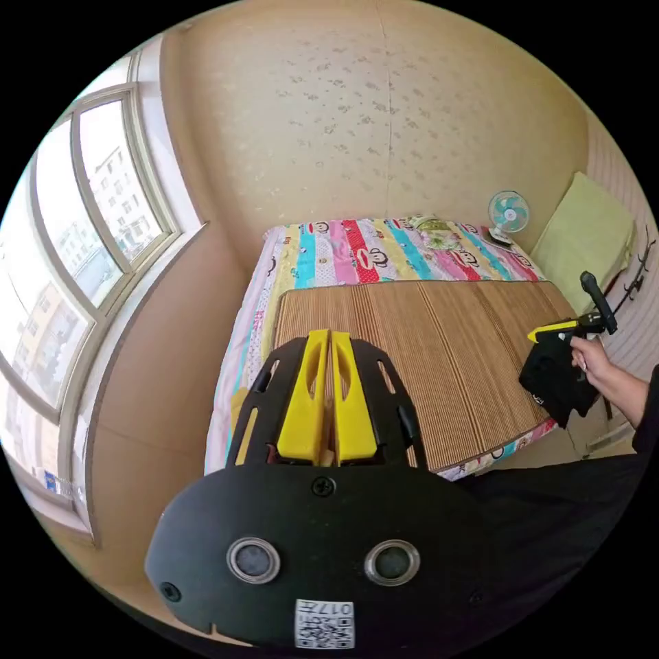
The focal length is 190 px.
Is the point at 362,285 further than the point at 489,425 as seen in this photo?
Yes

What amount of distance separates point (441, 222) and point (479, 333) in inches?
37.08

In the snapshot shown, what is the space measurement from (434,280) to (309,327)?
682 mm

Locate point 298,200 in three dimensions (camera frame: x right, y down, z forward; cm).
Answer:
(-24.2, -98.8, 117.2)

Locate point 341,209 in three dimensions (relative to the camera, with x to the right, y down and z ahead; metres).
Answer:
(0.067, -0.949, 1.235)

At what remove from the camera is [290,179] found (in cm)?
104.4

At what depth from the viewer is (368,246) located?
3.541 feet

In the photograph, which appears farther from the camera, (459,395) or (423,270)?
(423,270)

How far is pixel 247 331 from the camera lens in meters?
0.795

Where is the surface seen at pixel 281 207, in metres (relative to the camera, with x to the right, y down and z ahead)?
(-0.380, -0.962, 1.205)

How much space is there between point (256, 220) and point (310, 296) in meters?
0.962

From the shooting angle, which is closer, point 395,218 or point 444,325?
point 444,325

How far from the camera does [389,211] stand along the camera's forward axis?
1.237 metres

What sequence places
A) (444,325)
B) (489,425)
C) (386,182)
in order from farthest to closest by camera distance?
(386,182), (444,325), (489,425)

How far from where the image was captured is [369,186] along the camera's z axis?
3.595 feet

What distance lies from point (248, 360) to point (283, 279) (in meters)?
0.482

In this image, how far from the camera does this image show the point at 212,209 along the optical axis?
1118 mm

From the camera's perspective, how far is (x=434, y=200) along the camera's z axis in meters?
1.138

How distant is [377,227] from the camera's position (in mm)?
1206

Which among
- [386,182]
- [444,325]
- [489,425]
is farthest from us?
[386,182]

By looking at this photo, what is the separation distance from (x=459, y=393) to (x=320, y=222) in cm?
141.2

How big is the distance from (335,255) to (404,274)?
40.5cm

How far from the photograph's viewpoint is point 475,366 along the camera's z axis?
620mm
